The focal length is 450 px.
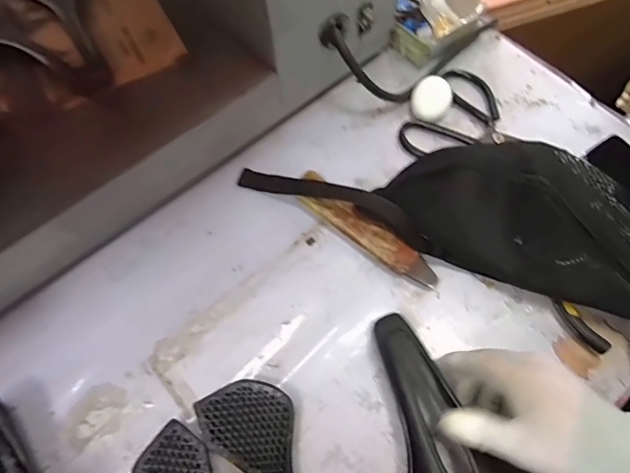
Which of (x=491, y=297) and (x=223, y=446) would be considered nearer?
(x=223, y=446)

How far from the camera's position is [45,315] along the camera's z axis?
0.483m

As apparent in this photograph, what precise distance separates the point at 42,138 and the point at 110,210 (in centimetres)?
9.2

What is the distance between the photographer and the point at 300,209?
0.507 metres

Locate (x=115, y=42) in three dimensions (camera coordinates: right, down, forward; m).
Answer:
(-0.211, -0.206, 0.497)

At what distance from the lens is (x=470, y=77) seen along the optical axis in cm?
56.5

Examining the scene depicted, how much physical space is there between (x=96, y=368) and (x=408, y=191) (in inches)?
13.93

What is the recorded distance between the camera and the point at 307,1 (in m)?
0.435

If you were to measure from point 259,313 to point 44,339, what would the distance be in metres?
0.213

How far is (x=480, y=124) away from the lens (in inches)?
21.19

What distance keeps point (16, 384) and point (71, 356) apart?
54 mm

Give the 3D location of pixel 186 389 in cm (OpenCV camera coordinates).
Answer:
(-12.1, 14.5, 43.9)

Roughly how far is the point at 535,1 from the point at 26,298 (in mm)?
936

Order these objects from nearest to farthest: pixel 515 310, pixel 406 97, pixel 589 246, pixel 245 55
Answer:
pixel 589 246
pixel 515 310
pixel 245 55
pixel 406 97

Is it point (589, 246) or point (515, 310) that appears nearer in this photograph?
point (589, 246)

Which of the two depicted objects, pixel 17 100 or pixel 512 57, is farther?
pixel 512 57

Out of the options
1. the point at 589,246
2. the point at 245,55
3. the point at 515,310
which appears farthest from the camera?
the point at 245,55

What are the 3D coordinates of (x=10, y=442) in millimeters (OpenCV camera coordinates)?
(-253, 172, 397)

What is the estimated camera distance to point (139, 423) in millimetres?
430

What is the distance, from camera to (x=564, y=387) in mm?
335

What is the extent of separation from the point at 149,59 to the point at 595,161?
51.8cm

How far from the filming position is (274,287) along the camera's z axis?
476 millimetres

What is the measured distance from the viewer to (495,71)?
0.578 metres
